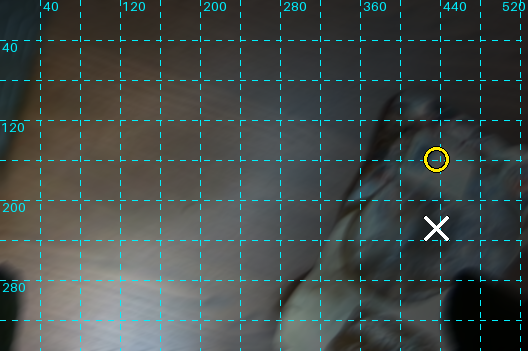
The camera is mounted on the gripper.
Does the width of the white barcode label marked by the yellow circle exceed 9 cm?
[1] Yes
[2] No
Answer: 2
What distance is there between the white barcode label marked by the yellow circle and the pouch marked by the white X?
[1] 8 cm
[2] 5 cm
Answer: 2
